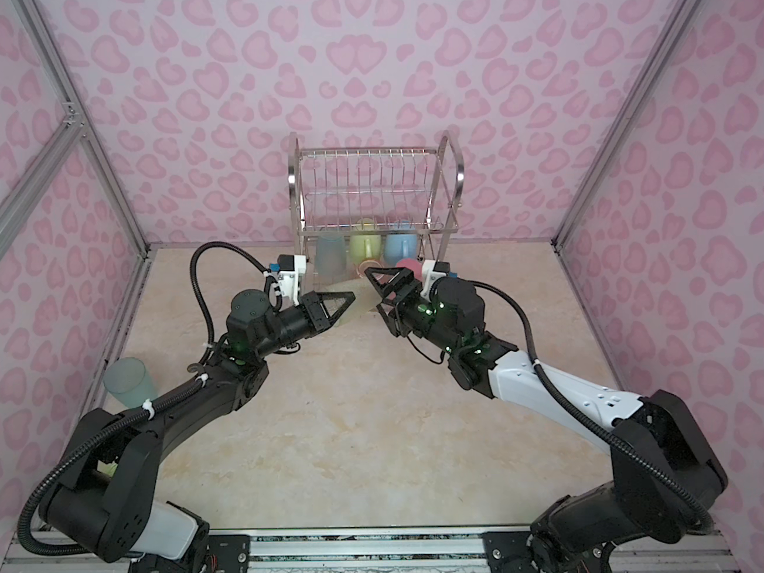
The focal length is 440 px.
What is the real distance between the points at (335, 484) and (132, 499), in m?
0.484
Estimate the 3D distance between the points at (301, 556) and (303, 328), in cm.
40.4
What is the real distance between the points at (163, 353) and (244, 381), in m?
0.465
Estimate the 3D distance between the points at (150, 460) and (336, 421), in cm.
52.1
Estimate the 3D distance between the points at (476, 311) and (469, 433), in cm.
37.5
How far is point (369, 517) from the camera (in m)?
0.794
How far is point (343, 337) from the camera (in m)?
1.035
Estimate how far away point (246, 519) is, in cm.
80.1
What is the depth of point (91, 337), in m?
1.032
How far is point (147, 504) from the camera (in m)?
0.463
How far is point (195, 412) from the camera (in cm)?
54.3
